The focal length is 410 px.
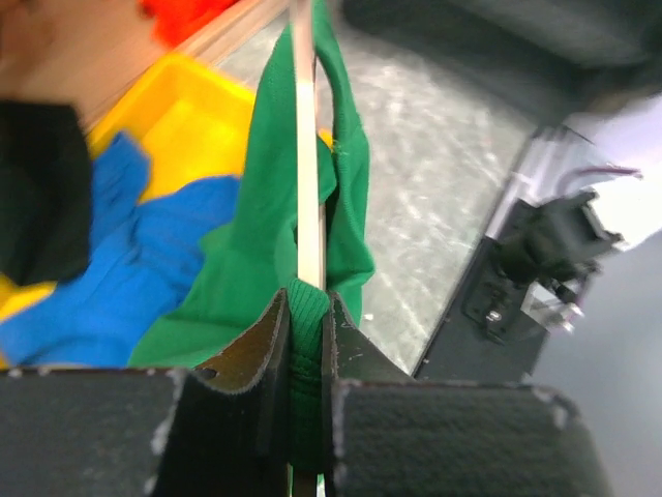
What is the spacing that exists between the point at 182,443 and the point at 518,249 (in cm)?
50.0

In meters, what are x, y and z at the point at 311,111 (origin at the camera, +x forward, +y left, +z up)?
(0.148, 0.007, 0.051)

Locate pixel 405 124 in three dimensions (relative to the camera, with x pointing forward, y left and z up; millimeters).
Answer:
(580, -109, 181)

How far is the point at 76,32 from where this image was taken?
19.72 inches

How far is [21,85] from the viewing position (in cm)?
45.8

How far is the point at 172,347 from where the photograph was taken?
33.5 cm

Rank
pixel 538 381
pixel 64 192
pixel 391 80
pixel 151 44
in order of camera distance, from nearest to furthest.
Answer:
pixel 64 192 → pixel 538 381 → pixel 151 44 → pixel 391 80

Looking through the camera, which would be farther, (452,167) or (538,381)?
(452,167)

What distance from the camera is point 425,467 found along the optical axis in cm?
3.0

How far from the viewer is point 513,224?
0.548 metres

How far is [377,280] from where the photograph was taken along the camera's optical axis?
0.483 metres

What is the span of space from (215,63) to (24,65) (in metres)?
0.218

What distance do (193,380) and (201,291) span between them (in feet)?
1.150

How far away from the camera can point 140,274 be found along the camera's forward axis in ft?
1.224

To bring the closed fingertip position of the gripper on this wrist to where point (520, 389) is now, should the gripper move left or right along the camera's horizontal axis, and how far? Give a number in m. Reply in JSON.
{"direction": "right", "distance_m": 0.022}

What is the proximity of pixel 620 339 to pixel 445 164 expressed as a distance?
32.8cm

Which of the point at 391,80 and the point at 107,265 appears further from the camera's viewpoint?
the point at 391,80

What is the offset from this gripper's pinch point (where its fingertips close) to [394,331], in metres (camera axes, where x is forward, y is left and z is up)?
(0.316, -0.081, -0.075)

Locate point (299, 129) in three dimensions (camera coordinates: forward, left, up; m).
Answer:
(0.145, 0.011, 0.043)

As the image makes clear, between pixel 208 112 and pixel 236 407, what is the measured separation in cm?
51.2

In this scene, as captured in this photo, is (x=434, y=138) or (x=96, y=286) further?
(x=434, y=138)

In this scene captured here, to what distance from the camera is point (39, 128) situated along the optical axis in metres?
0.395

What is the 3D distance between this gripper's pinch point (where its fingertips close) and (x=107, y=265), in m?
0.295

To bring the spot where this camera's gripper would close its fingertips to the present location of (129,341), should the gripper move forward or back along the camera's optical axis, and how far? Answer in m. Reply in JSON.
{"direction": "forward", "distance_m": 0.228}

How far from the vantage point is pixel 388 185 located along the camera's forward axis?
535mm

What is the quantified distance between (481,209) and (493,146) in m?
0.117

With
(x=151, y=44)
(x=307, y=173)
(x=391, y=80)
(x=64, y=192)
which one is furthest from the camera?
(x=391, y=80)
